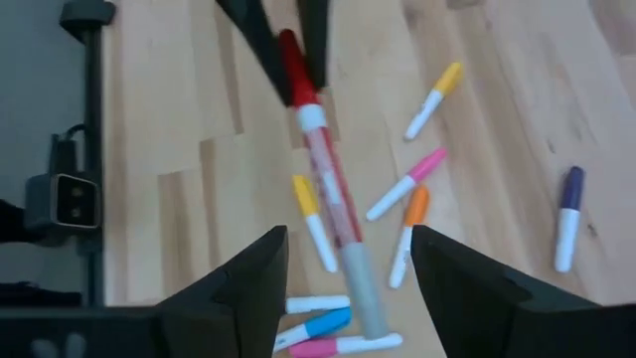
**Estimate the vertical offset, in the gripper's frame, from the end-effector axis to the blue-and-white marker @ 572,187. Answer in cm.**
Down 4.3 cm

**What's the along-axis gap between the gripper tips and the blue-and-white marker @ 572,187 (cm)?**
15.2 cm

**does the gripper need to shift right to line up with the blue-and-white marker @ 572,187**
Yes

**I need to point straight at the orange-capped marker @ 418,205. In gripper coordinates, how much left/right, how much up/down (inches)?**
Right 2.9 in, down 2.3 in

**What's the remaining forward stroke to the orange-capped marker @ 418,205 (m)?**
0.152 m

